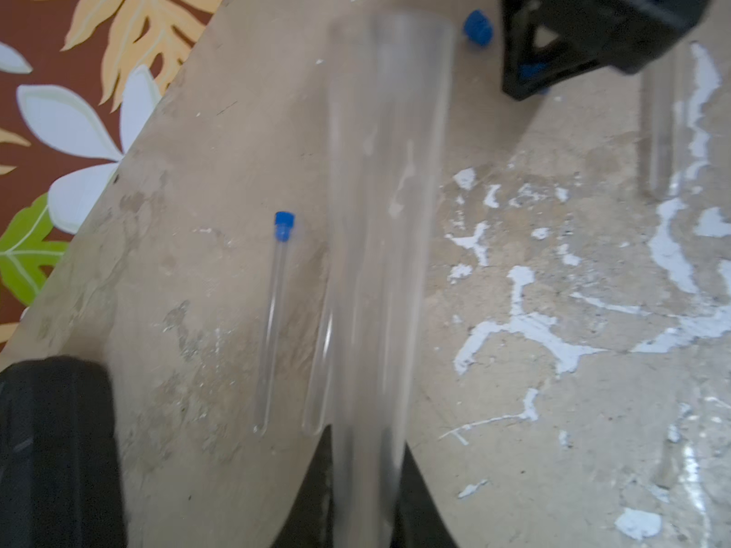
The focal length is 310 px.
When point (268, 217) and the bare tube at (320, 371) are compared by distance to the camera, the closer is the bare tube at (320, 371).
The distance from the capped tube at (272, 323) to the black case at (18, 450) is 20 centimetres.
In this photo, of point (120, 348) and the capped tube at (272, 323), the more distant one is point (120, 348).
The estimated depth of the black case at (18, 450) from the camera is 22 centimetres.
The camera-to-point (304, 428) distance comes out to 21 centimetres.
